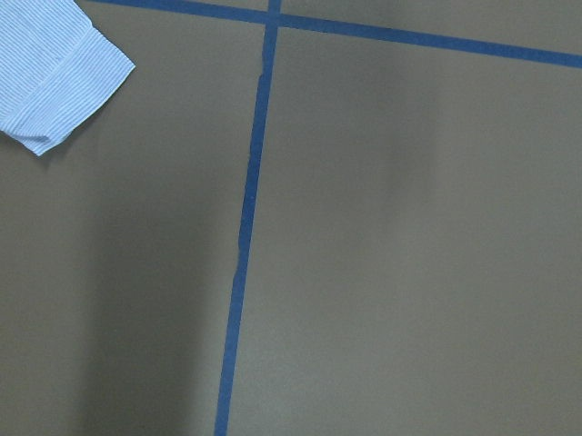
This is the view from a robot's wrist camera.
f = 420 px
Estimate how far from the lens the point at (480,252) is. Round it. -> 34 centimeters
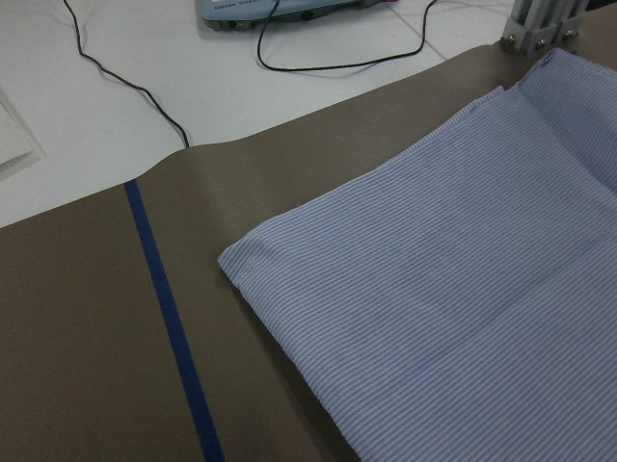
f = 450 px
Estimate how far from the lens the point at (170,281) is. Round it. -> 31 centimeters
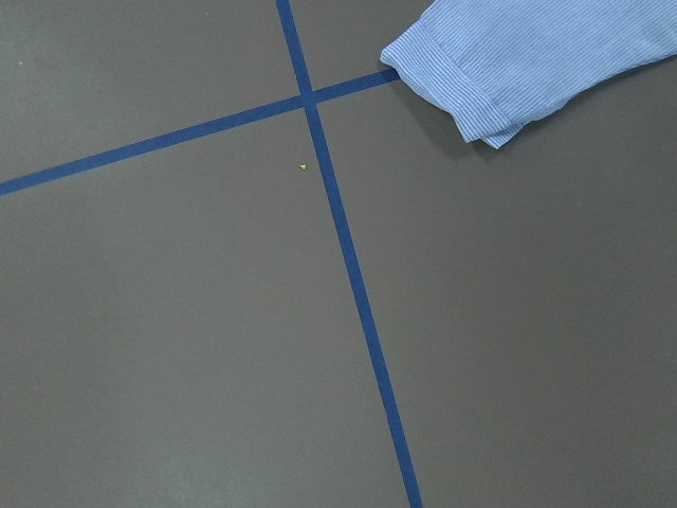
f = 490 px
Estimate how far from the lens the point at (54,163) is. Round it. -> 40 centimeters
